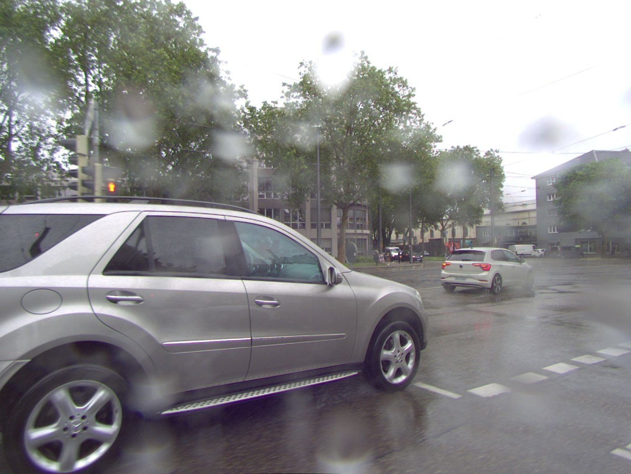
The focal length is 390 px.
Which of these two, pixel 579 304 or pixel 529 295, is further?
pixel 529 295

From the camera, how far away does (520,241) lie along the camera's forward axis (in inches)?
2840

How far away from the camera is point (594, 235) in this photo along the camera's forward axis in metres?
65.3

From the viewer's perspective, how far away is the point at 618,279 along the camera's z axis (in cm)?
1039

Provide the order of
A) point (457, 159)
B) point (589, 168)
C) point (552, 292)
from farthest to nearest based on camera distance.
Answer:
point (457, 159)
point (589, 168)
point (552, 292)

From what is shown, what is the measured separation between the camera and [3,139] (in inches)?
1220

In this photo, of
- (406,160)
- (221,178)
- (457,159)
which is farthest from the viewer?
(457,159)

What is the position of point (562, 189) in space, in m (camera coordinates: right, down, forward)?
(35.30, -6.59, 57.81)

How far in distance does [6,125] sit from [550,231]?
263 ft

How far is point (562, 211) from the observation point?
59405 mm

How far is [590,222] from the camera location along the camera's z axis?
59131 mm

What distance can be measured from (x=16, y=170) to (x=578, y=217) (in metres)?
66.5

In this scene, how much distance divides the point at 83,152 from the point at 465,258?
417 inches

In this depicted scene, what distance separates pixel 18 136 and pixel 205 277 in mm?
38972

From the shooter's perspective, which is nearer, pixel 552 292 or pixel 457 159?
pixel 552 292

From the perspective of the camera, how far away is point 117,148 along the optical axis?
23.3 metres

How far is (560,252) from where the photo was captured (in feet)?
211

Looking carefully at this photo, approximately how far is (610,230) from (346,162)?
53136 mm

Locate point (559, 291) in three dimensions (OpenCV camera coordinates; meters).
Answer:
(7.52, 1.63, 12.46)

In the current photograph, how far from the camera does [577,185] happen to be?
5538 centimetres

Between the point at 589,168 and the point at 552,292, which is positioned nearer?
the point at 552,292

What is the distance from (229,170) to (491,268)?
1375 inches

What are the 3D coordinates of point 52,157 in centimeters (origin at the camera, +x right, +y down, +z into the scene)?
(-2106, -608, 2998)
